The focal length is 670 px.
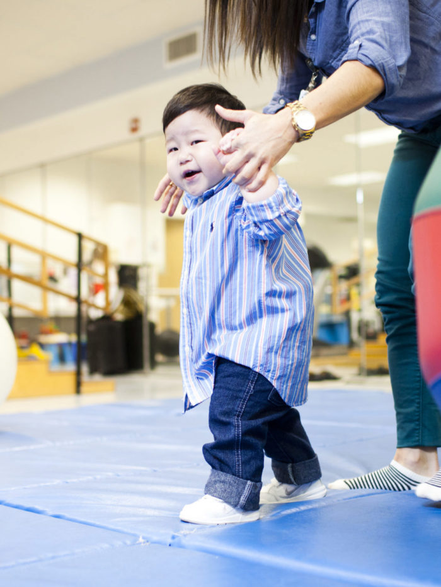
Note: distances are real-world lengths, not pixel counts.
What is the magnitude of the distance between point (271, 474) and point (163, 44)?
16.5 ft

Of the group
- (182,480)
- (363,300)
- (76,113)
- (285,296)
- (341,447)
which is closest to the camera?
(285,296)

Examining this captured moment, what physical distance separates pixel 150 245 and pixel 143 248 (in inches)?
3.1

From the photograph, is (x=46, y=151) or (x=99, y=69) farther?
(x=46, y=151)

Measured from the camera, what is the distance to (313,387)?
4.22m

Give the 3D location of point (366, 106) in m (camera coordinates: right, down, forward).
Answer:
(0.26, -0.34, 1.20)

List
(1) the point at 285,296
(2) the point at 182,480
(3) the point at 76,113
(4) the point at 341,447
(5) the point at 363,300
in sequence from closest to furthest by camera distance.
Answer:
(1) the point at 285,296 → (2) the point at 182,480 → (4) the point at 341,447 → (5) the point at 363,300 → (3) the point at 76,113

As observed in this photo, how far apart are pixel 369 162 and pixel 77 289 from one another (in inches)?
107

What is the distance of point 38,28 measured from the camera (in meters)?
5.59

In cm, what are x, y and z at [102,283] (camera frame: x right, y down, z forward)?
(-124, -11, 702)

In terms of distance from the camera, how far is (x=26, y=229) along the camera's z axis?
26.7ft

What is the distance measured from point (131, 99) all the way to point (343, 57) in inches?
216

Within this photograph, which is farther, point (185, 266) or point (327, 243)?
point (327, 243)

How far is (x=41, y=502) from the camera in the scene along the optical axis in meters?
1.25

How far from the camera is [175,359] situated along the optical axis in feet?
22.4

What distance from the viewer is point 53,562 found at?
2.91 ft

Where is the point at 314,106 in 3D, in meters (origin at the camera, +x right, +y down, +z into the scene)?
(0.14, -0.28, 1.00)

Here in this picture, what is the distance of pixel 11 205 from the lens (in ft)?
14.8

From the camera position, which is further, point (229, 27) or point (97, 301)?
point (97, 301)

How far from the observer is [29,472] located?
1578 mm

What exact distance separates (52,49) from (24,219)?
102 inches

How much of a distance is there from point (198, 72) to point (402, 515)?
496cm

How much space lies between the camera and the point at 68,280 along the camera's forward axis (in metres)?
7.54
